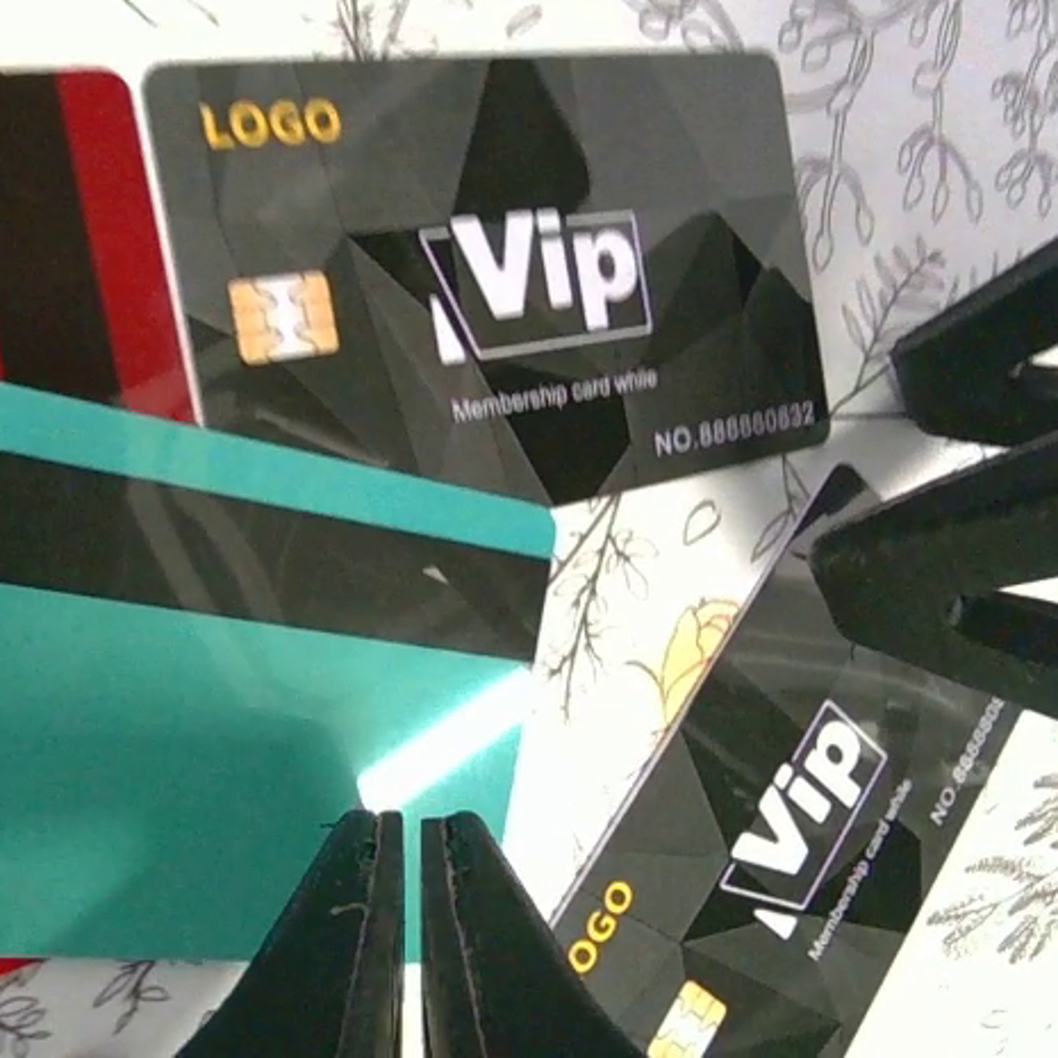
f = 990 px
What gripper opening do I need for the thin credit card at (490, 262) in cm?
5
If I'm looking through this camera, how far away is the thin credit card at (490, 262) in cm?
11
